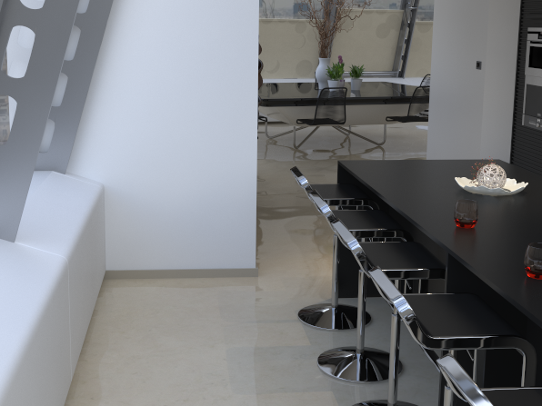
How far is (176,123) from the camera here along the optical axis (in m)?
5.10

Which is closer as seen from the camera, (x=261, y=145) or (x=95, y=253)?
(x=95, y=253)

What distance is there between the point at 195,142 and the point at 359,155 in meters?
5.43

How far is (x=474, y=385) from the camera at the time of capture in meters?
1.84

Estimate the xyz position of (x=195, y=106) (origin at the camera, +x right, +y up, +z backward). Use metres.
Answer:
(-0.48, 0.61, -5.09)

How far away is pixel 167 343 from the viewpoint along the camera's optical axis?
167 inches

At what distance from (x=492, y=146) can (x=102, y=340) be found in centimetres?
408

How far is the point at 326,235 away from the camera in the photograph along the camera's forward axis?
642cm

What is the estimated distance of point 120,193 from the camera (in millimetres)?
5160

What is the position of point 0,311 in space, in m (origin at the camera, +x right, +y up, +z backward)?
(-0.92, -0.37, -2.77)

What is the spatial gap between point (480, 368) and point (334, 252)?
174cm

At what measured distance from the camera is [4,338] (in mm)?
2580

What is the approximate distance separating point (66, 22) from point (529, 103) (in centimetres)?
446

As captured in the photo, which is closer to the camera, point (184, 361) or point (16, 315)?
point (16, 315)

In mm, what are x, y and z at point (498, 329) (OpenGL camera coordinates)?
(697, -386, -2495)

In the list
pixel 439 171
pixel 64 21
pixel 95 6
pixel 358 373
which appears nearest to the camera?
pixel 64 21

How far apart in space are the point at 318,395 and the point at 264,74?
10386 millimetres

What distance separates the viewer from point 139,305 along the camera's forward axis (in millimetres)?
4791

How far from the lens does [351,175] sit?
190 inches

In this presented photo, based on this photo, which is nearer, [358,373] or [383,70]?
[358,373]

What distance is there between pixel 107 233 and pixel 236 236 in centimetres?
83

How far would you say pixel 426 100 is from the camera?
399 inches

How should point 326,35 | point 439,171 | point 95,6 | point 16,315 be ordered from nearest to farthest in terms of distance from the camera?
point 16,315, point 439,171, point 95,6, point 326,35
